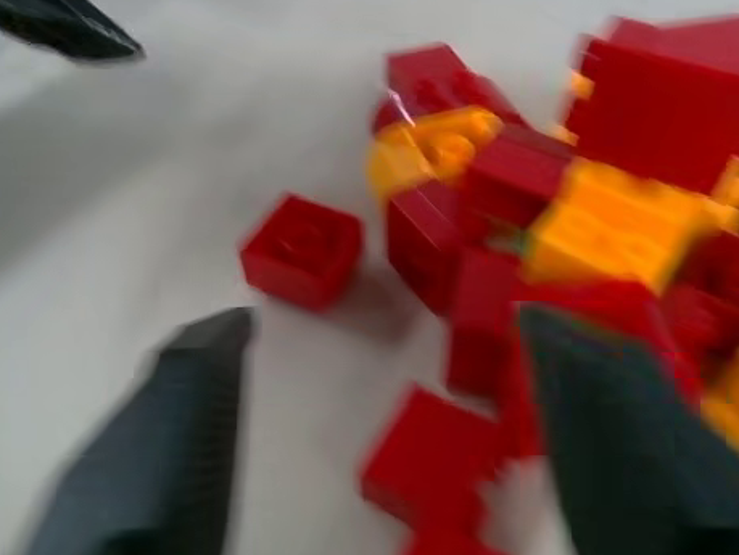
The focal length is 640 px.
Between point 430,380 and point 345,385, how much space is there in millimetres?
25

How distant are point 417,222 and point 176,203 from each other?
0.105 meters

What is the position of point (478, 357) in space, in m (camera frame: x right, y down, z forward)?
(0.029, 0.021, 0.167)

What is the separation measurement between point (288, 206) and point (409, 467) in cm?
9.5

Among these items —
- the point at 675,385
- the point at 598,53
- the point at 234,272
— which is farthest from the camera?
the point at 234,272

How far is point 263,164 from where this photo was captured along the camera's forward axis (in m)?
0.251

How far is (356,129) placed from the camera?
0.260 metres

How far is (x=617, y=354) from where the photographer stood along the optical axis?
79mm

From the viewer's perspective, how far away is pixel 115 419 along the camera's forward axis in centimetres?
7.2

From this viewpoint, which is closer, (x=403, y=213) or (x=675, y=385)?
(x=675, y=385)

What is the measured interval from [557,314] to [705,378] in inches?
3.97

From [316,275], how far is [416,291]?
3.4 cm

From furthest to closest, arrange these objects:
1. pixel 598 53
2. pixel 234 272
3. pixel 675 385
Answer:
pixel 234 272, pixel 598 53, pixel 675 385

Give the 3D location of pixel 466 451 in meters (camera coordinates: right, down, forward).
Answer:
(0.023, 0.041, 0.151)

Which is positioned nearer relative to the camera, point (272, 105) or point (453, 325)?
point (453, 325)

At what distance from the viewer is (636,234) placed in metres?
0.155

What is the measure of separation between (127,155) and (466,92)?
14.3 cm

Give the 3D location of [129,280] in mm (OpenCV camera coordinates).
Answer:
(-83, 1, 218)

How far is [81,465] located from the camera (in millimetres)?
68

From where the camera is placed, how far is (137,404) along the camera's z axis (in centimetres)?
7.3

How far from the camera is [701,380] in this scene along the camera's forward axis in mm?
164

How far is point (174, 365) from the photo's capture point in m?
0.079

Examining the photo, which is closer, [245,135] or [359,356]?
[359,356]
